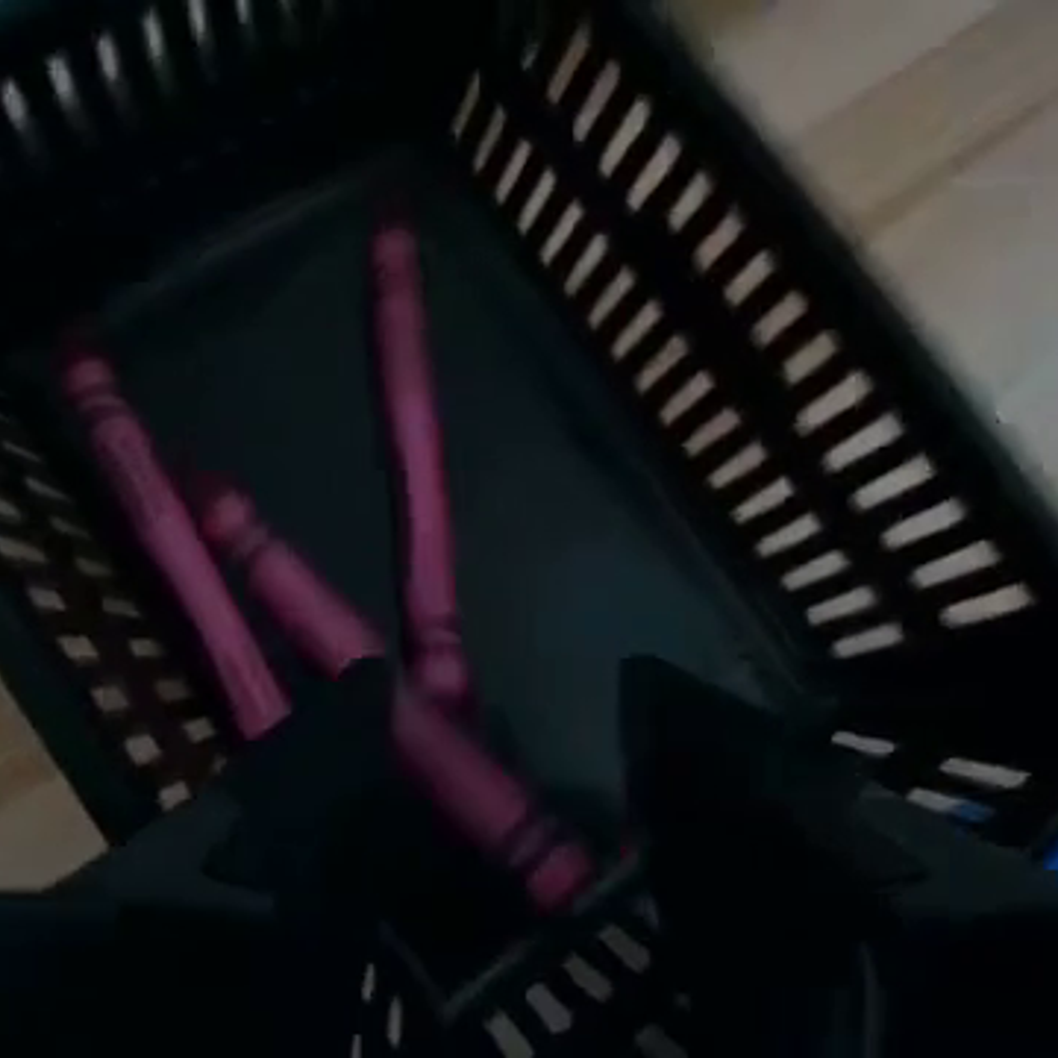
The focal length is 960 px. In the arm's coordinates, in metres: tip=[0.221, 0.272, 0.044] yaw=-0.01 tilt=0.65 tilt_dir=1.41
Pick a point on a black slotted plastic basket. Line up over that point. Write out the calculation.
Black slotted plastic basket: pixel (742, 495)
Where the gripper would land: (471, 737)
Offset right in the image: about 0.043 m
Offset up in the image: about 0.037 m
Image right, in the arm's axes = (cos(yaw), sin(yaw)) = (cos(-0.01), sin(-0.01)) = (1.000, -0.010)
Image up, in the arm's axes = (-sin(yaw), cos(yaw)) = (0.010, 1.000)
Move = offset right * image right + offset up * image up = 0.043 * (1.000, -0.010) + 0.037 * (0.010, 1.000) = (0.043, 0.037) m
Target = tip + move = (0.221, 0.272) + (0.043, 0.037) = (0.264, 0.309) m
Distance to move = sqrt(0.043^2 + 0.037^2) = 0.057 m
Lined up already (within 0.02 m)? 0.057 >= 0.02, so no
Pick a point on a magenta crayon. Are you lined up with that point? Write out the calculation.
Magenta crayon: pixel (442, 674)
Where the gripper would land: (471, 737)
Offset right in the image: about -0.005 m
Offset up in the image: about 0.010 m
Image right, in the arm's axes = (cos(yaw), sin(yaw)) = (cos(-0.01), sin(-0.01)) = (1.000, -0.010)
Image up, in the arm's axes = (-sin(yaw), cos(yaw)) = (0.010, 1.000)
Move = offset right * image right + offset up * image up = -0.005 * (1.000, -0.010) + 0.010 * (0.010, 1.000) = (-0.005, 0.010) m
Target = tip + move = (0.221, 0.272) + (-0.005, 0.010) = (0.216, 0.282) m
Distance to move = sqrt((-0.005)^2 + 0.010^2) = 0.011 m
Lined up (within 0.02 m)? 0.011 < 0.02, so yes
